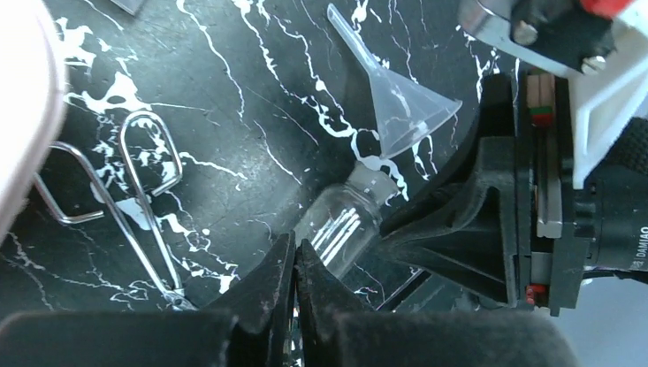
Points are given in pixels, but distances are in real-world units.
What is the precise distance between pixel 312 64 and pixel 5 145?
201 mm

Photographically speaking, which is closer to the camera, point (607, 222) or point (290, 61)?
point (607, 222)

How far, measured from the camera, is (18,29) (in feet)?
0.243

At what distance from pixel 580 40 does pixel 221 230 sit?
207mm

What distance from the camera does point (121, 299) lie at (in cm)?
22.6

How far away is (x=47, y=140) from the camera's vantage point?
84mm

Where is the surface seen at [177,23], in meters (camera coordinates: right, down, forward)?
(-0.084, -0.091, 0.215)

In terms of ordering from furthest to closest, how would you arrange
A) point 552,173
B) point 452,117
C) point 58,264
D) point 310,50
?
point 452,117 > point 310,50 > point 58,264 > point 552,173

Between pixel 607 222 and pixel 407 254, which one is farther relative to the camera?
pixel 407 254

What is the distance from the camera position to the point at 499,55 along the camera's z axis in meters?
0.324

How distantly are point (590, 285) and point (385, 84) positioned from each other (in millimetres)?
365

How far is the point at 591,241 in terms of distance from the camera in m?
0.148

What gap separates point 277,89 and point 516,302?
181 mm

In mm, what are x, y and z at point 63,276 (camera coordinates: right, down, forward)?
(-152, 54, 210)

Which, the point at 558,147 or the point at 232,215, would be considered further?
the point at 232,215

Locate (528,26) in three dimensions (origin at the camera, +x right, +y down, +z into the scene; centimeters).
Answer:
(5.4, -4.2, 10.6)

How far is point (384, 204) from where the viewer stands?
0.299m

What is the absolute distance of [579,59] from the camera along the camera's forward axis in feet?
0.365

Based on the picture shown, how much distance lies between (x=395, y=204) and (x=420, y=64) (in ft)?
0.352

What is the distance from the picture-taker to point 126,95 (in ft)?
0.688

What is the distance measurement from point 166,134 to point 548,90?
19.0 cm

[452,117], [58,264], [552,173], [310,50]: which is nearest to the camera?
[552,173]

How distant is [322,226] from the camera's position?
9.82 inches
